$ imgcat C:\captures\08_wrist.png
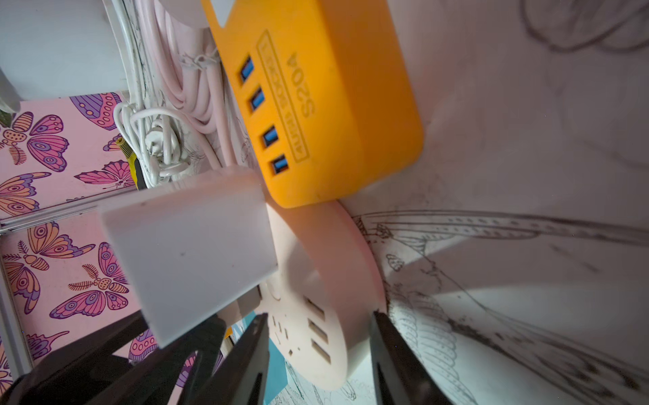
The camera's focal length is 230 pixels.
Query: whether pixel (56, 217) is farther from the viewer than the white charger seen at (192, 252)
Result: yes
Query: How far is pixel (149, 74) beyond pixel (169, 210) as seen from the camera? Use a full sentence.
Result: The extra depth of pixel (149, 74) over pixel (169, 210) is 22.3 cm.
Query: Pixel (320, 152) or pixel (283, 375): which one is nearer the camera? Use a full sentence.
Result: Checking pixel (320, 152) against pixel (283, 375), the one with less depth is pixel (320, 152).
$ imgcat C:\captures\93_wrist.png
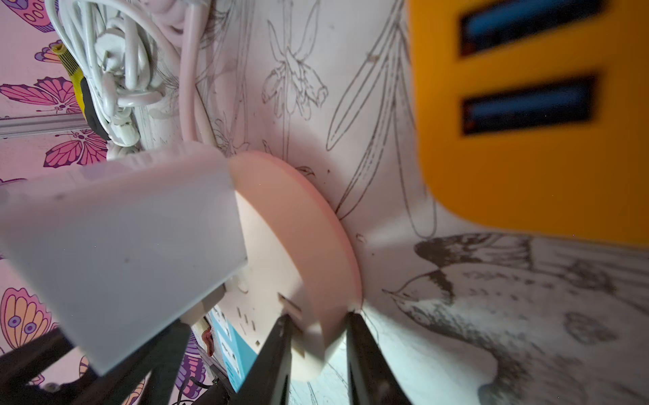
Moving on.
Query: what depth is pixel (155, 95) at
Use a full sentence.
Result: Measured from the camera, pixel (155, 95) is 20.4 cm away.
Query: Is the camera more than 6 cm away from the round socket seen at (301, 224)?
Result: yes
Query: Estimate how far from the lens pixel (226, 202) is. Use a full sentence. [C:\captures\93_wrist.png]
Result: The depth of pixel (226, 202) is 8.3 cm.
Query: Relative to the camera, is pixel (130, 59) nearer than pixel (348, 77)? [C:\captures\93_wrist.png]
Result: no
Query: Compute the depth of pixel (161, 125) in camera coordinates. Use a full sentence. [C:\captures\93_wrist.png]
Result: Relative to the camera, pixel (161, 125) sits at a depth of 24.1 cm.
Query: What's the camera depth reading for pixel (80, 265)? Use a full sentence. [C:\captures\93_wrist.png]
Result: Pixel (80, 265) is at a depth of 5.2 cm.
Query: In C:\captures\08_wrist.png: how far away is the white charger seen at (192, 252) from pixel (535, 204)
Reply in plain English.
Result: Straight-line distance, pixel (535, 204) to the white charger seen at (192, 252): 9.9 cm.
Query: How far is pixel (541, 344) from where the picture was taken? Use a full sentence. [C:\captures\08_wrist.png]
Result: The distance from the camera to pixel (541, 344) comes out to 6.5 cm.
